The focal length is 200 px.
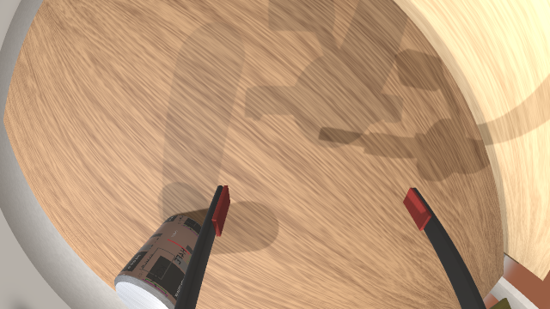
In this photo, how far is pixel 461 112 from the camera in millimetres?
210

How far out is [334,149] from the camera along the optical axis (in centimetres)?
21.5

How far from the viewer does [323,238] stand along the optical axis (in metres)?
0.236

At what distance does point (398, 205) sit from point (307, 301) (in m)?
0.206

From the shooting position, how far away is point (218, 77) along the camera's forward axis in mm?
197

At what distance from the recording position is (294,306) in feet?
0.860

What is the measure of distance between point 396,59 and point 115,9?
388 millimetres

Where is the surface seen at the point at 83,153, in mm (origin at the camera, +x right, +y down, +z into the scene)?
(-286, -2, 204)

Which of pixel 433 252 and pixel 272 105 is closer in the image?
pixel 272 105

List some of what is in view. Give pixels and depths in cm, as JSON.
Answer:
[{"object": "can", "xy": [159, 266], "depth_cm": 13.2}]

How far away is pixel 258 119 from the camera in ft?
0.677

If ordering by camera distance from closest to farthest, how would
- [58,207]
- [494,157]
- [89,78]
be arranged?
[89,78] < [58,207] < [494,157]

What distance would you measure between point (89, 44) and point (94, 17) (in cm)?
4.8

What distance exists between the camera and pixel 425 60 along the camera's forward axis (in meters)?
0.196

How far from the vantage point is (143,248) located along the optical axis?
0.150 meters

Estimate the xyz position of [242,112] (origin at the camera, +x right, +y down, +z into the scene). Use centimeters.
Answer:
(-3.4, -4.3, 20.5)

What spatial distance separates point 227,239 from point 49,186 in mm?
391
